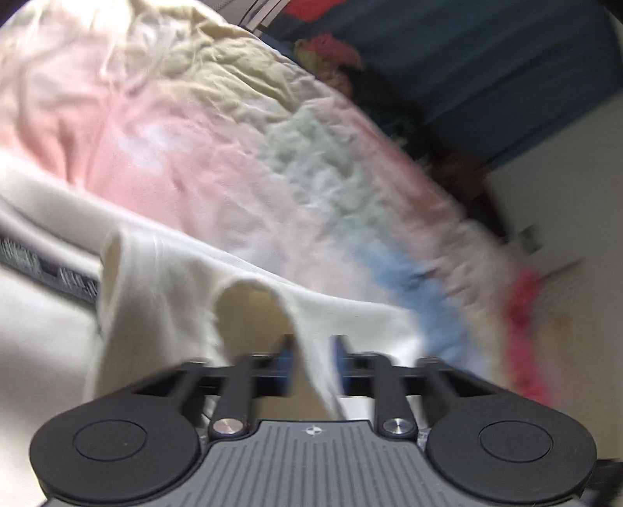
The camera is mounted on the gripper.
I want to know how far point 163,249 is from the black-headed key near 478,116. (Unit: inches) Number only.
not in frame

What's the spatial distance between point 270,251 and point 517,342? (Unit: inches) Number only.
38.1

Give a pixel on the pastel bed cover, and its distance along the optical axis in inches.
234,156, 10.8 in

